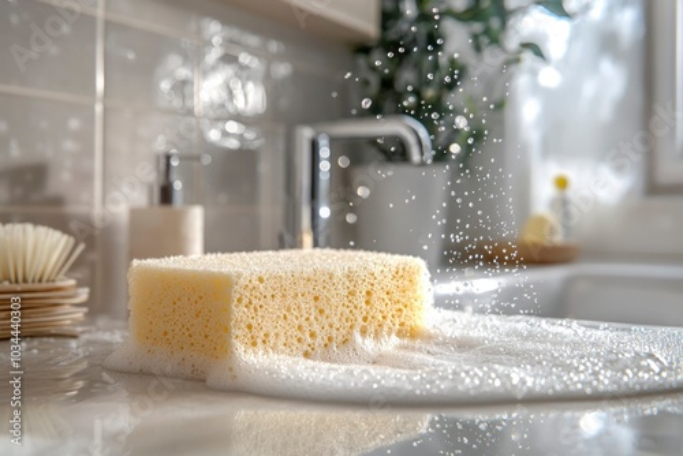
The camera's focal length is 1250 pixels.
What's the camera's distance to the small white vase? 4.5ft
How wide should I open the fingers to get around the soap dispenser bottle? 0.2ft
Tell me the width of the chrome faucet in the real world. 0.6ft
Which one is more in the foreground, the chrome faucet or the soap dispenser bottle? The soap dispenser bottle
In the real world, how wide is the small white vase? 0.3ft
